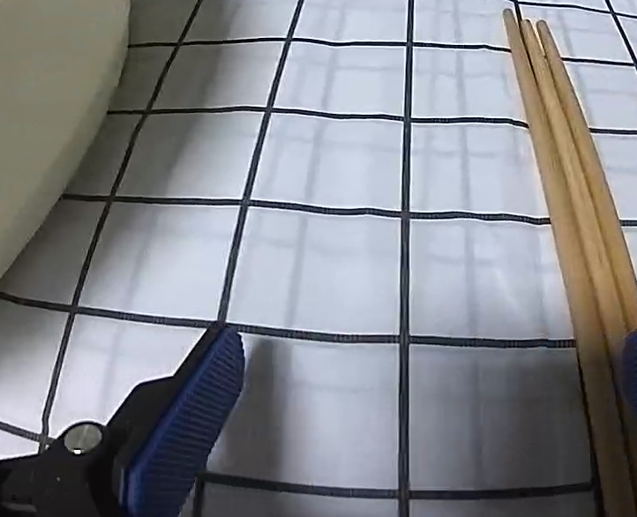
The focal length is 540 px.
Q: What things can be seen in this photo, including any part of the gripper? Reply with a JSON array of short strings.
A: ["wooden sticks", "white cloth with black grid lines", "pale rounded object", "black and blue gripper fingers"]
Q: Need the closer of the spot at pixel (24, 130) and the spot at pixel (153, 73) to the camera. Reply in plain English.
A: Weighing the spot at pixel (24, 130) against the spot at pixel (153, 73) for camera distance, the nearer is the spot at pixel (24, 130).
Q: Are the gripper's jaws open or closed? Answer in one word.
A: Open
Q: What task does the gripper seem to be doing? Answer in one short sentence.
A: It seems to be reaching to pick up the wooden sticks from the table.
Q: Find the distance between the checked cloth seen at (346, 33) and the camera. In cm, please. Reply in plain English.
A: The distance from the camera to the checked cloth seen at (346, 33) is 20 centimetres.
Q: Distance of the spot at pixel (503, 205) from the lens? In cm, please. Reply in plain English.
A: From the lens, the spot at pixel (503, 205) is about 15 centimetres away.
